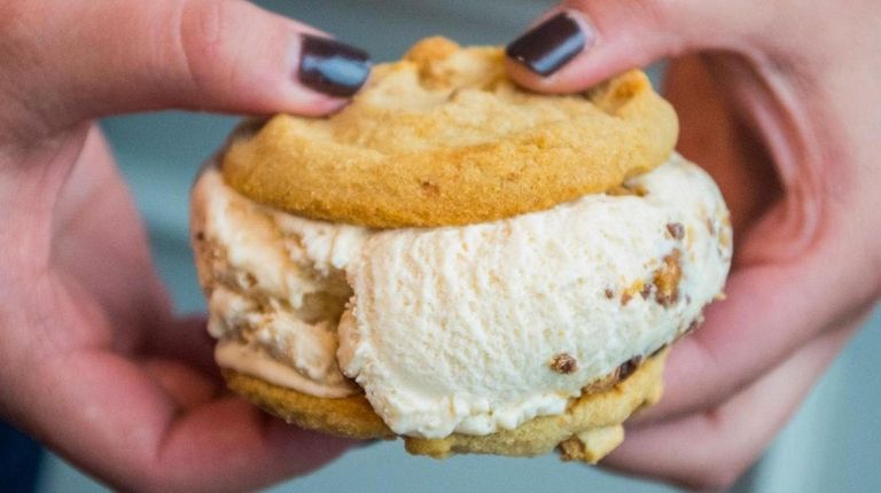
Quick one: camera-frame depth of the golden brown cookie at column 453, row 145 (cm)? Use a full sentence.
The camera sees the golden brown cookie at column 453, row 145 at a depth of 25.1 centimeters.

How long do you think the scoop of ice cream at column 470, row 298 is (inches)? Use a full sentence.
Taking its longest dimension, the scoop of ice cream at column 470, row 298 measures about 3.4 inches.

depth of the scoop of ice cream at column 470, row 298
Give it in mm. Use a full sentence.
The depth of the scoop of ice cream at column 470, row 298 is 238 millimeters.

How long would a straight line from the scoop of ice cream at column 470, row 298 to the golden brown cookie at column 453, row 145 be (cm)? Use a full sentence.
The straight-line distance between the scoop of ice cream at column 470, row 298 and the golden brown cookie at column 453, row 145 is 2.9 centimeters.

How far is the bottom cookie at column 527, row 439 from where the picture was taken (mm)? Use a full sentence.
The bottom cookie at column 527, row 439 has a depth from the camera of 251 millimeters.

